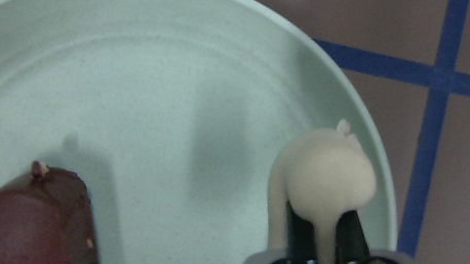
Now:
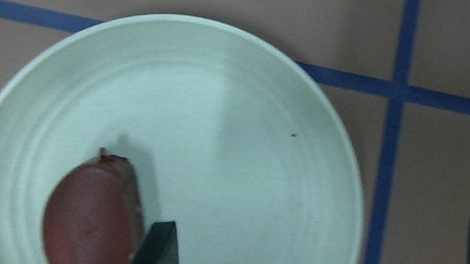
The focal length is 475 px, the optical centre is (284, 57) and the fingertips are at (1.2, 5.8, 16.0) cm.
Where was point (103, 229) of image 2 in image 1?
out of view
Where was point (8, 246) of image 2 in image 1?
out of view
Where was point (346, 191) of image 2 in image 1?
[377, 217]
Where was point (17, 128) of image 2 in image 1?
out of view
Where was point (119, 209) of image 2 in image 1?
[56, 254]
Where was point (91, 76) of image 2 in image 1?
[24, 57]
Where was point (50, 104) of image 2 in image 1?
out of view
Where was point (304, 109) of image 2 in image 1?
[323, 104]
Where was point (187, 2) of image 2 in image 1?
out of view
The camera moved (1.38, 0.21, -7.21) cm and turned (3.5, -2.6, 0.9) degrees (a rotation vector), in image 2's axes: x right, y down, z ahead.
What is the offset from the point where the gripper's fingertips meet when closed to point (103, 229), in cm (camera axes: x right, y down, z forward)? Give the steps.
Same point in image 1: out of view, so can't triangulate
Estimated depth ≈ 21.8 cm
Right of the camera = (x − centre x) × depth / focal length = (103 − 284) × 21.8 / 475 = -8.3 cm
Down from the camera = (y − centre y) × depth / focal length = (229 − 57) × 21.8 / 475 = 7.9 cm
From the fingertips = (right, down, depth) − fingertips = (-8.3, 7.9, 21.8) − (1.2, 5.8, 16.0) = (-9.5, 2.1, 5.8) cm
Would closing now pinch that exact spot? no
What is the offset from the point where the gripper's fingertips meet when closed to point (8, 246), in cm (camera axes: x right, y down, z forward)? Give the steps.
Same point in image 1: out of view, so can't triangulate
Estimated depth ≈ 24.2 cm
Right of the camera = (x − centre x) × depth / focal length = (8 − 284) × 24.2 / 475 = -14.1 cm
Down from the camera = (y − centre y) × depth / focal length = (246 − 57) × 24.2 / 475 = 9.6 cm
From the fingertips = (right, down, depth) − fingertips = (-14.1, 9.6, 24.2) − (1.2, 5.8, 16.0) = (-15.3, 3.8, 8.2) cm
Would closing now pinch that exact spot? no
